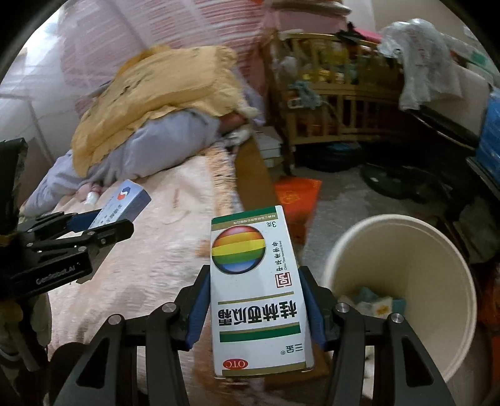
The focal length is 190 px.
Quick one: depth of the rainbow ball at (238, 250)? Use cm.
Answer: The camera is 11.4 centimeters from the rainbow ball at (238, 250).
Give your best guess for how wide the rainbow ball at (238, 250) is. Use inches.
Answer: The rainbow ball at (238, 250): about 1.3 inches.
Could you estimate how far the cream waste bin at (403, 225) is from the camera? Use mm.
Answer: Roughly 234 millimeters from the viewpoint.
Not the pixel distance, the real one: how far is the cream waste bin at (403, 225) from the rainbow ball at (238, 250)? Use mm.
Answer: About 273 millimeters, straight-line.
